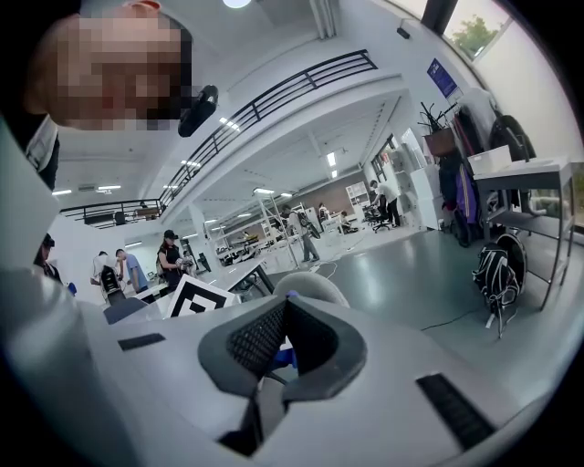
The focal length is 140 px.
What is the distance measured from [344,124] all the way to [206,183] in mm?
3511

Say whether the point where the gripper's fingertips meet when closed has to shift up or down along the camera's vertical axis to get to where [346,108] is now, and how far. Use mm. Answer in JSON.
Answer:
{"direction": "up", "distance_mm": 2033}

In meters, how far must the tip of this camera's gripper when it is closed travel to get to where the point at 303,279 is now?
0.169

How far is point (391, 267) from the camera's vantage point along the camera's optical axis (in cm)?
155.6

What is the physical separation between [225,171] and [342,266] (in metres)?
2.923

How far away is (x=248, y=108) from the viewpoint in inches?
95.85

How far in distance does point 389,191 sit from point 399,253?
6.801 feet

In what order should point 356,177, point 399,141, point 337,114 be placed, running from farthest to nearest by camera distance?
point 356,177 → point 399,141 → point 337,114

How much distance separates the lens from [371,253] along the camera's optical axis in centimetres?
227.5

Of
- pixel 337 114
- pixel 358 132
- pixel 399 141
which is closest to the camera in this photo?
pixel 337 114

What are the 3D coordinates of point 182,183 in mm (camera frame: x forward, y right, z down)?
(3796, -3682, -1543)

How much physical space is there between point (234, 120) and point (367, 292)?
161.15 inches

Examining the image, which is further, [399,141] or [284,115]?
[399,141]

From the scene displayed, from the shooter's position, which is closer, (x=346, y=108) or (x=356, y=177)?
(x=346, y=108)

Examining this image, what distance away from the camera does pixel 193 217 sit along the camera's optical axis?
3.298 metres

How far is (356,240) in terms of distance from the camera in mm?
3678

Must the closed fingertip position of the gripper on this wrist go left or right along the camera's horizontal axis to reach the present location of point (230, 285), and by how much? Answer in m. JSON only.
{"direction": "left", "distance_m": 0.256}

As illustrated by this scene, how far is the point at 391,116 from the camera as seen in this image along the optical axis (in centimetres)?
213.8

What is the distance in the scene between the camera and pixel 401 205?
247.2cm

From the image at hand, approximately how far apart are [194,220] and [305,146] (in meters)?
3.520

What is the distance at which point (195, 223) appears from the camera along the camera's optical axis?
3.316 m

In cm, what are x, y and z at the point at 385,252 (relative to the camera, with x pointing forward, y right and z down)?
(208.6, 161.3, 38.9)

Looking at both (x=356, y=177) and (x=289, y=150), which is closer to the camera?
(x=289, y=150)

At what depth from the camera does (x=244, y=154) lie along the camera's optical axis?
239.8 cm

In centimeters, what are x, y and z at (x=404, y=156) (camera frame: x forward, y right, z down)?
(193.6, 208.2, -134.9)

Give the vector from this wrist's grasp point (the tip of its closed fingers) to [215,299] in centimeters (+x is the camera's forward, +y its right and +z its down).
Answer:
(35.0, -28.3, 21.6)

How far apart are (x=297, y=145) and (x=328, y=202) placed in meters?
3.081
